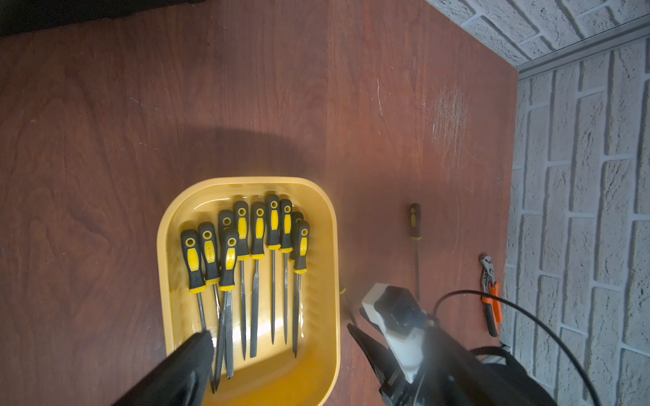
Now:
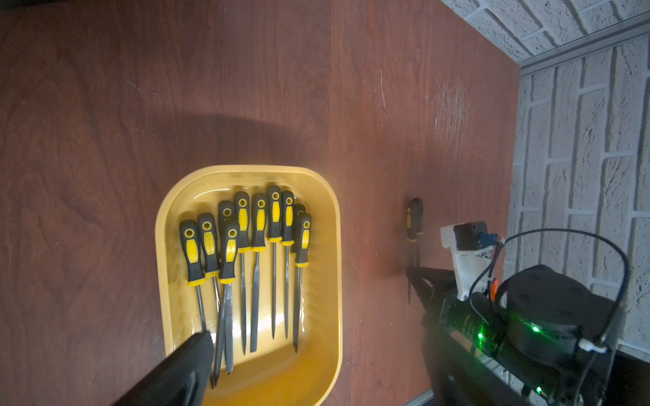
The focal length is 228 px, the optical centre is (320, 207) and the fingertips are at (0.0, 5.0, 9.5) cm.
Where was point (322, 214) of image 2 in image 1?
[320, 222]
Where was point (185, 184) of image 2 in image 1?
[187, 196]
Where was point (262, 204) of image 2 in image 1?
[261, 213]
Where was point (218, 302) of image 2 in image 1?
[218, 308]
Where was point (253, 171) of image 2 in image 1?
[252, 182]
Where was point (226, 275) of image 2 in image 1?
[226, 282]
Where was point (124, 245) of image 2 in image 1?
[128, 254]
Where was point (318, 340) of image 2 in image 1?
[316, 346]
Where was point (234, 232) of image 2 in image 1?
[233, 240]
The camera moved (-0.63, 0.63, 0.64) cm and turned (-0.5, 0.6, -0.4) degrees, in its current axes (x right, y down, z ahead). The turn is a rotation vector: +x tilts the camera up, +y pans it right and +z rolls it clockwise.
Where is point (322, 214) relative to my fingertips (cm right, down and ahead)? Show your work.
Same point in image 1: (320, 222)
Lens distortion: small
Corrected for the turn = (320, 222) rotated by (0.5, -0.6, 0.4) degrees = (318, 220)
Parallax in y = 220 - 214 = 6 px, too small to triangulate
Depth by eye ~ 26.8 cm
Right of the camera = (x - centre x) * depth / focal length = (322 - 320) * 26.8 / 228 = 0.2 cm
Down from the camera = (y - centre y) * depth / focal length = (214 - 207) * 26.8 / 228 = 0.8 cm
From the fingertips = (right, down, depth) - fingertips = (0.2, 0.8, 26.8) - (0.0, 5.0, 9.5) = (0.2, -4.2, 17.3) cm
Would closing now pinch that exact spot? no
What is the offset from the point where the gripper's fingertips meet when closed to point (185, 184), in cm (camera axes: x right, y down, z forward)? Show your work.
Same point in image 1: (187, 196)
Lens distortion: small, but non-square pixels can throw off triangulation
Depth by eye ~ 17.3 cm
Right of the camera ~ -10.3 cm
Down from the camera ~ -1.6 cm
From the fingertips = (right, down, depth) - fingertips = (-10.3, -1.6, 17.3) - (0.0, 5.0, 9.5) = (-10.3, -6.6, 7.8) cm
Would closing now pinch that exact spot? no
